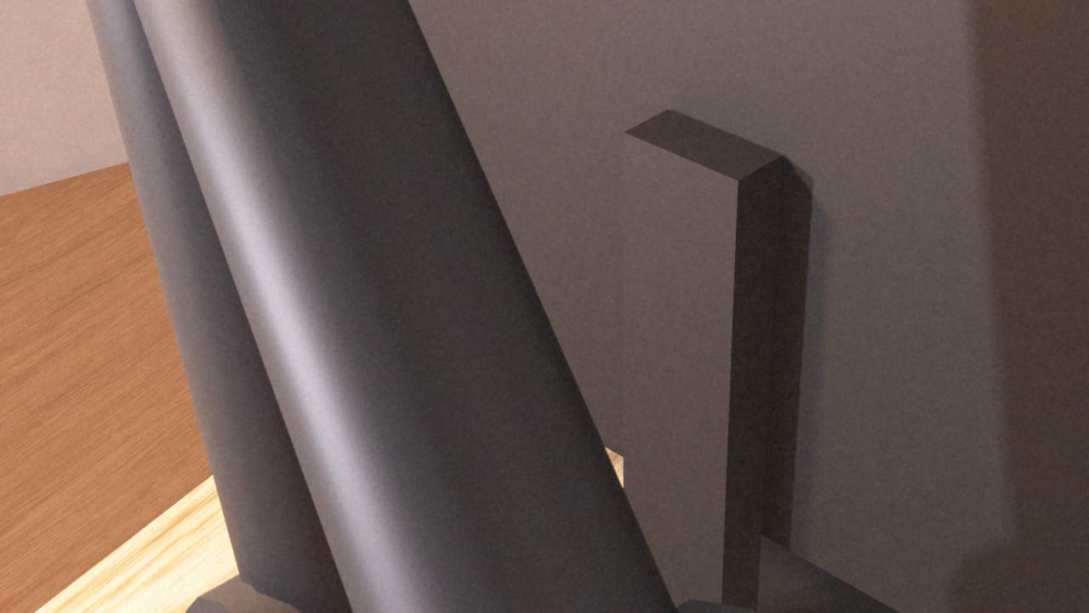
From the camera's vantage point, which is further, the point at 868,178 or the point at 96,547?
the point at 96,547

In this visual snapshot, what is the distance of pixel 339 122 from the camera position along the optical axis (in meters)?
0.341

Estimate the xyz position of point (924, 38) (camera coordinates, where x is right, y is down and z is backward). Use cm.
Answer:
(12.5, -8.8, -61.9)

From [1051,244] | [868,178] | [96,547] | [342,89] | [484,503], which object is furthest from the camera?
[96,547]

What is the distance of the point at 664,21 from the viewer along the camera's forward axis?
27.60 inches

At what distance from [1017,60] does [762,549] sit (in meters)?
0.375

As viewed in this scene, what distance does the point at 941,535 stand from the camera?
710mm

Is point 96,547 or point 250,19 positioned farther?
point 96,547

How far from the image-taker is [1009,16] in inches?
23.30

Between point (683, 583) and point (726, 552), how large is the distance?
0.115 ft

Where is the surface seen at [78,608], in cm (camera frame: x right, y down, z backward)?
(-22.4, 14.5, -90.3)

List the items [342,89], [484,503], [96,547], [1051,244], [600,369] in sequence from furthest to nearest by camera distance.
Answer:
[96,547], [600,369], [1051,244], [342,89], [484,503]

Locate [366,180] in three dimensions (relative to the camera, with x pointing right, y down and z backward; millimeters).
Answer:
(-32, -23, -336)

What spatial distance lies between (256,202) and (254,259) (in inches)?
0.41

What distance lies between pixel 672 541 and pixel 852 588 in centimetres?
14.1

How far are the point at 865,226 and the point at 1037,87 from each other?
0.316ft

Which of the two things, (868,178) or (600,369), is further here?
(600,369)

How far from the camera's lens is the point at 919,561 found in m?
0.725

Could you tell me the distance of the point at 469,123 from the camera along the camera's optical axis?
811mm

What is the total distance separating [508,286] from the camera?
335 mm

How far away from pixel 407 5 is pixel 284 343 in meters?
0.080

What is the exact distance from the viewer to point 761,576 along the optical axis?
896 mm

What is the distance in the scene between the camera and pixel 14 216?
9.502ft
